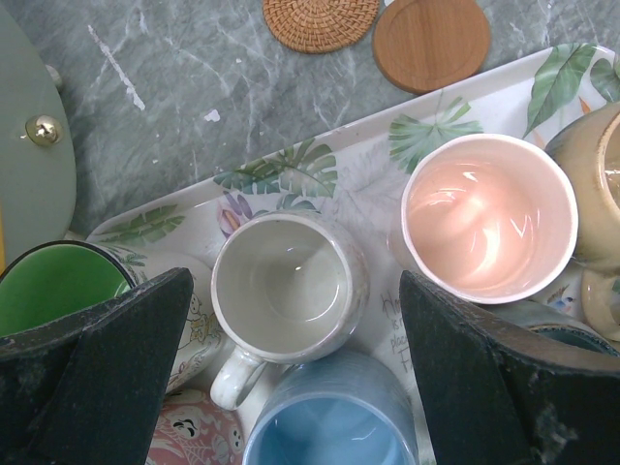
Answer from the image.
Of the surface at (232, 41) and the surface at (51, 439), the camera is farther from the surface at (232, 41).
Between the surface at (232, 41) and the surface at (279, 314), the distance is 0.237 m.
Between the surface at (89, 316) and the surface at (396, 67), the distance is 0.286 m.
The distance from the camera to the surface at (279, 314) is 0.276 m.
